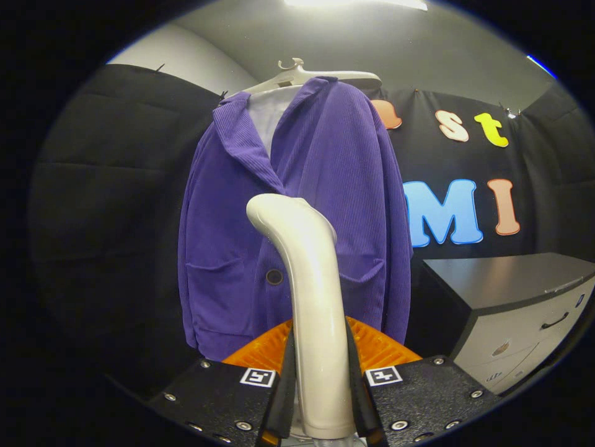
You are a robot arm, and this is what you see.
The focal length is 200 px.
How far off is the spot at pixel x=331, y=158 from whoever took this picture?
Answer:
Roughly 26.1 cm
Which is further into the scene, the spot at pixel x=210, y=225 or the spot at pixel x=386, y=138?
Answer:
The spot at pixel x=210, y=225
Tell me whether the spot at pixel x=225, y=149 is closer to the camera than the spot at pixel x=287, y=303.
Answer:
No
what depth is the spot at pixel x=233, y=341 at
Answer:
Roughly 25.8 cm
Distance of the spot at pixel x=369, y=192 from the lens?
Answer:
Roughly 24.6 cm
